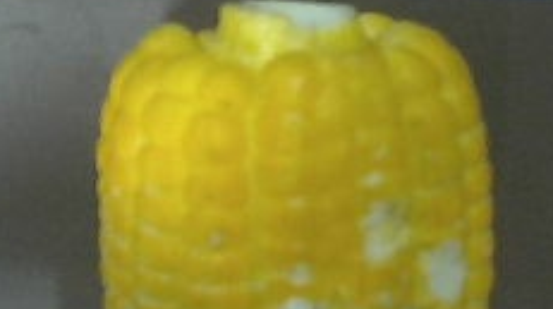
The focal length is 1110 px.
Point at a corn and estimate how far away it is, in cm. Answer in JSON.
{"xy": [295, 152], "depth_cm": 12.6}
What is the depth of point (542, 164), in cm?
17.2
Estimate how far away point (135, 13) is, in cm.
16.8
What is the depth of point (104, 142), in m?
0.143
